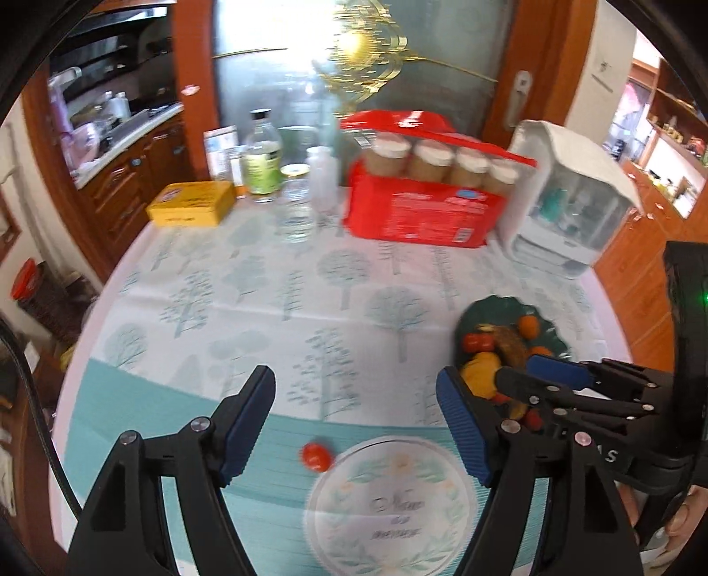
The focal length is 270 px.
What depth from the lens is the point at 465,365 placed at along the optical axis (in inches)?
12.38

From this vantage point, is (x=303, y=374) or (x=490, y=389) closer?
(x=490, y=389)

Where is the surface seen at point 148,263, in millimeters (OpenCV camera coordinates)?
(-390, -70, 411)

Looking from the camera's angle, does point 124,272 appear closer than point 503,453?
No

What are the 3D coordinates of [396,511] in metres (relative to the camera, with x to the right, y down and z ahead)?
(0.050, 0.240, 0.239)

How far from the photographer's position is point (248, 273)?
1.372 feet

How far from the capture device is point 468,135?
499 mm

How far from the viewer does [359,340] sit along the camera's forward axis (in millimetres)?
368

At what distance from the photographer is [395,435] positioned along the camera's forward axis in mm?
295

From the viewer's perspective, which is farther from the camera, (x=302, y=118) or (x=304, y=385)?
(x=302, y=118)

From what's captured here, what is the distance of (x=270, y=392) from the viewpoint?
11.0cm

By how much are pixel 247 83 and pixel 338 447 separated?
68.0 cm

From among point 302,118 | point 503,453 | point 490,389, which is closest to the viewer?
point 503,453

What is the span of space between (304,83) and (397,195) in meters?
0.33

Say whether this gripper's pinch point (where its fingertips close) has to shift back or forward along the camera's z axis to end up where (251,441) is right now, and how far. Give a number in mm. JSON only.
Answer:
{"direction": "back", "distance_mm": 46}

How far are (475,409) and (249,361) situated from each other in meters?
0.31

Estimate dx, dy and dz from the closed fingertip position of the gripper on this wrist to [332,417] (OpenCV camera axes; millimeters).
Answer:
(-23, 104, 173)

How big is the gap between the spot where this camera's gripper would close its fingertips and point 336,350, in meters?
0.23

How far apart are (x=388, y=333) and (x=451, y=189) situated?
24.1 centimetres

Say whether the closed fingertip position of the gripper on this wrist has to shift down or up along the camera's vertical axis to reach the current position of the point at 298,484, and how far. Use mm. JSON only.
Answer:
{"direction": "down", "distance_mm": 171}

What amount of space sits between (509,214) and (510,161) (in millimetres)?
136

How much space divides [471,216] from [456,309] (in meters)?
0.17

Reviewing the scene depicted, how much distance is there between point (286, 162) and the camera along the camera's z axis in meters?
0.52

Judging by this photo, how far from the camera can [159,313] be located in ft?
1.16

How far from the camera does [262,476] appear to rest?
0.819 ft

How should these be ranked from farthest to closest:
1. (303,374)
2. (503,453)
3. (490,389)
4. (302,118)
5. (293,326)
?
(302,118)
(293,326)
(303,374)
(490,389)
(503,453)

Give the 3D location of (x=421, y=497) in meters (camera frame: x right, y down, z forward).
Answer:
(0.080, 0.230, 0.249)
